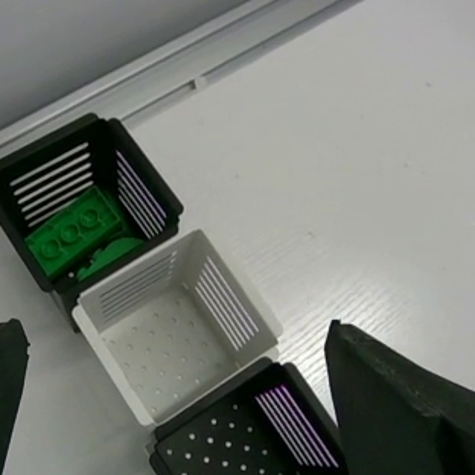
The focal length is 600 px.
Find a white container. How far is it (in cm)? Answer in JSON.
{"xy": [172, 323], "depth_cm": 40.7}
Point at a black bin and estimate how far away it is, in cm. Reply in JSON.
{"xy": [92, 151], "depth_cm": 35.4}
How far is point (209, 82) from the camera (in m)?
0.485
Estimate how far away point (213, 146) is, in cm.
45.6
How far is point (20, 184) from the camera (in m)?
0.338
